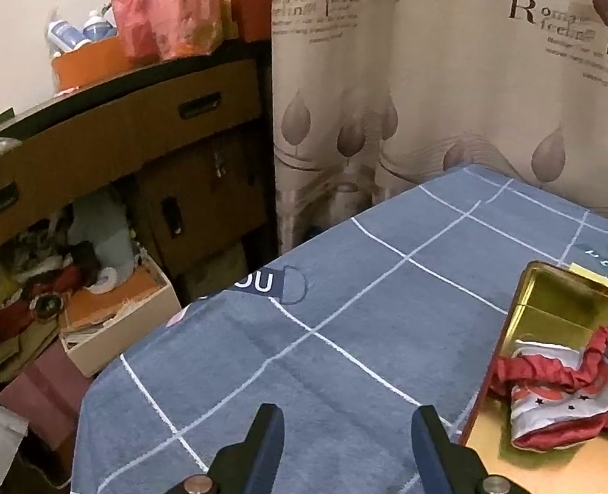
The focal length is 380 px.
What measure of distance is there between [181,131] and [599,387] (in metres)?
0.730

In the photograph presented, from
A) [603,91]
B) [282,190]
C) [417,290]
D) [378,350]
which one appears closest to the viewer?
[378,350]

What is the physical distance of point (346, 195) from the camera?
767 mm

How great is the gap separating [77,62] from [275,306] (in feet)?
2.654

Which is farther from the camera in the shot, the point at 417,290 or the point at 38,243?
the point at 38,243

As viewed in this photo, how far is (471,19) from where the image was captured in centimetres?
42.1

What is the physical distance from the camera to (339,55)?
1.894 ft

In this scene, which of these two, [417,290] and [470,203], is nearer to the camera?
[417,290]

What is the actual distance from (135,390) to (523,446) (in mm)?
257

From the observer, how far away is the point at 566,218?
0.406 meters

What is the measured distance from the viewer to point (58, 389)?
2.225ft

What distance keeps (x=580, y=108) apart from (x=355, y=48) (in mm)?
377

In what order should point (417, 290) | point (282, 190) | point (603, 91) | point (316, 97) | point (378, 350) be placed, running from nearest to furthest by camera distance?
point (378, 350)
point (417, 290)
point (603, 91)
point (316, 97)
point (282, 190)

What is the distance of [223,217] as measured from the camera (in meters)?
0.848

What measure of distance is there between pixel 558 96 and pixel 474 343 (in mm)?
378

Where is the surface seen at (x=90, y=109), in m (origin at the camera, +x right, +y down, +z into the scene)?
(-0.364, -0.248, 0.535)

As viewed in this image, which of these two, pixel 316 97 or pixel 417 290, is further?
pixel 316 97

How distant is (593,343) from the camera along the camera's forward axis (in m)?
0.192

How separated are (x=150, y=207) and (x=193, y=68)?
0.291 m

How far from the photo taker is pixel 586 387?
175 millimetres

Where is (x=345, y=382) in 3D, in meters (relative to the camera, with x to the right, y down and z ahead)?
(0.027, 0.088, 0.232)

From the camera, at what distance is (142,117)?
0.607 m

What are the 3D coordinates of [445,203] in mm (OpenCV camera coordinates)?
(167, -56, 427)
